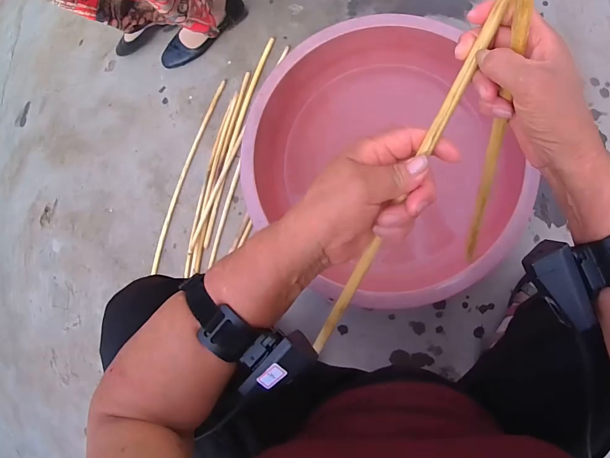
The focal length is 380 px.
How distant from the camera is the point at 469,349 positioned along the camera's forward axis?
0.660 meters

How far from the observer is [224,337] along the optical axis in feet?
0.875

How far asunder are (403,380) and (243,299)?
24.2 centimetres

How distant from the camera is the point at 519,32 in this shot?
0.184 metres

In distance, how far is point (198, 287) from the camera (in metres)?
0.279

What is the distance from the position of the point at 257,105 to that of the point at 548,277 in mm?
537

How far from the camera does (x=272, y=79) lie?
0.622 m

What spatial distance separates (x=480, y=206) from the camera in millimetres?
338

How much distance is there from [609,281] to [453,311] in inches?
19.77

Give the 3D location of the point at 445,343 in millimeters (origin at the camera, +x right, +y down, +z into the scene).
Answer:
(258, 223, 671)

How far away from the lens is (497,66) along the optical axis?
19.1 centimetres

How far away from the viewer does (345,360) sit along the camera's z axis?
72.5 centimetres

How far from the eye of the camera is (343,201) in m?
0.250

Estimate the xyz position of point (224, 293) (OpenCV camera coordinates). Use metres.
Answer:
(-0.059, 0.045, 0.269)

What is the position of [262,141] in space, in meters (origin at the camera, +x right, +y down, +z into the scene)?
(-0.076, -0.146, 0.641)
